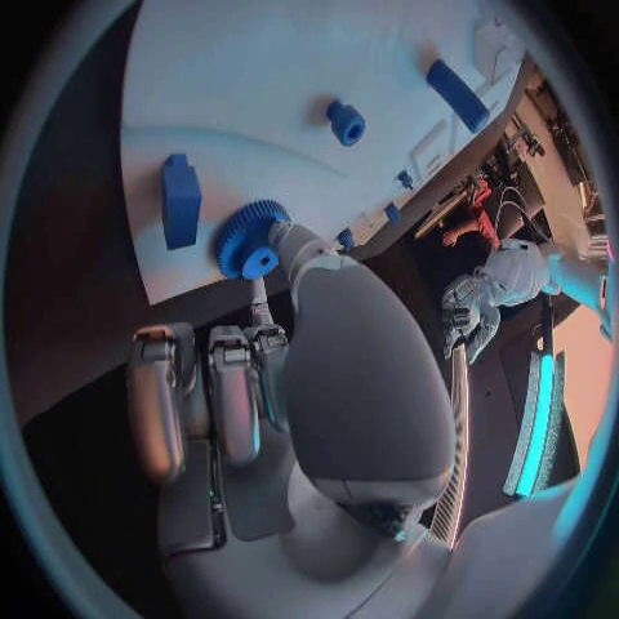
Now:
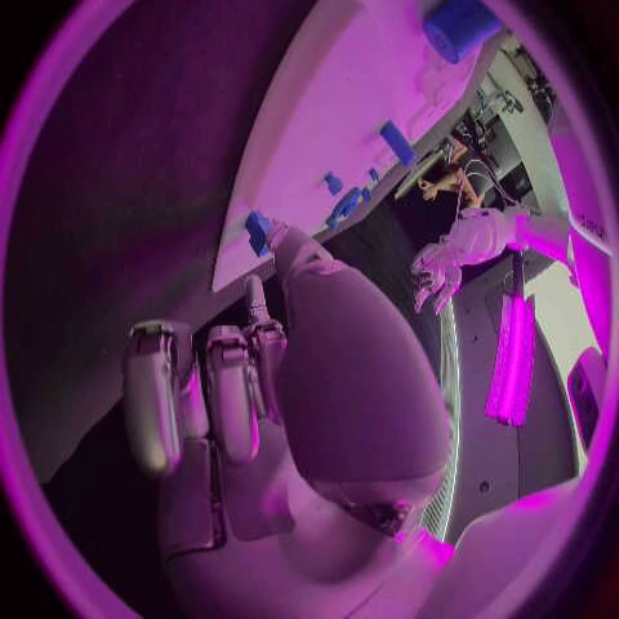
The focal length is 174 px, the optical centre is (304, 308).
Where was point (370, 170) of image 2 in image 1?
[401, 175]
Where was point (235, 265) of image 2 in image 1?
[180, 269]
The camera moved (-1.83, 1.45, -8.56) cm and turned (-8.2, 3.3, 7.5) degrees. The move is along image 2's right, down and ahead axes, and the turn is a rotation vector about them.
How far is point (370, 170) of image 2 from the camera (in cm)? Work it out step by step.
In image 1: (401, 175)
Lens distortion: too large to triangulate
Depth ≈ 23.6 cm
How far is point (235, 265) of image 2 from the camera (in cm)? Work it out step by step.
In image 1: (180, 269)
Lens distortion: too large to triangulate
Depth ≈ 17.8 cm
